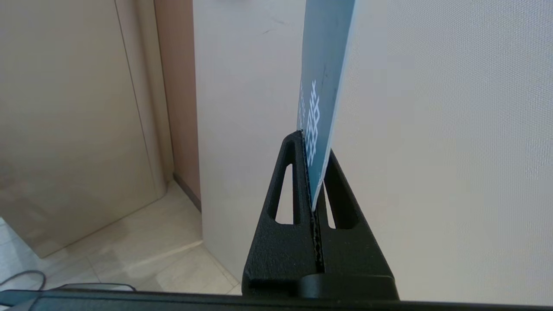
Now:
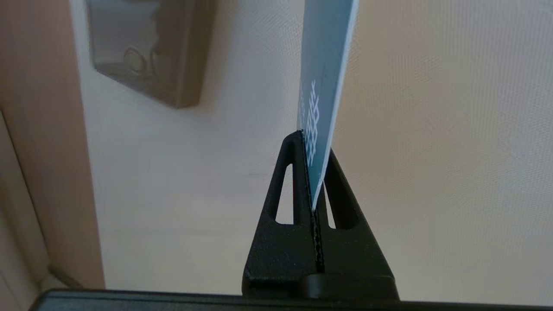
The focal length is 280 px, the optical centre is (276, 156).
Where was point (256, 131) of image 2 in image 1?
out of view
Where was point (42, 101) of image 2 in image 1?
[176, 34]
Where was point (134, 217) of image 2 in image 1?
[211, 82]
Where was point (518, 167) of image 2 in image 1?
out of view
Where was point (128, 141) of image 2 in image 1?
[208, 23]
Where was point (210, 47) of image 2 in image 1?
out of view
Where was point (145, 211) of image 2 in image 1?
[216, 75]
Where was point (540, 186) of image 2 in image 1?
out of view
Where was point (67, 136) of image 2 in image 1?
[187, 57]
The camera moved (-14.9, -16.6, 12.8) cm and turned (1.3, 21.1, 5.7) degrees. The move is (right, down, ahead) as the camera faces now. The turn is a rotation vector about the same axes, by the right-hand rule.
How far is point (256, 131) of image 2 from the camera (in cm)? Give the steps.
Match in image 1: out of view, so can't triangulate
Estimated depth ≈ 18.6 cm
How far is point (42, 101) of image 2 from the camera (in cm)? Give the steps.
Match in image 1: (176, 34)
Lens distortion: small
With the camera's turn undone = (176, 34) rotated by (-1.3, -21.1, -5.7) degrees = (21, 31)
Parallax in y = 31 - 101 = -70 px
Pixels from centre = 31 - 156 = -125 px
Depth = (focal length * move down - pixels from centre * move ahead) / parallax = (280 * (-16.6) - (-125) * 12.8) / (-70) = (-4648 - (-1600)) / (-70) = -3048 / (-70) = 43.5 cm
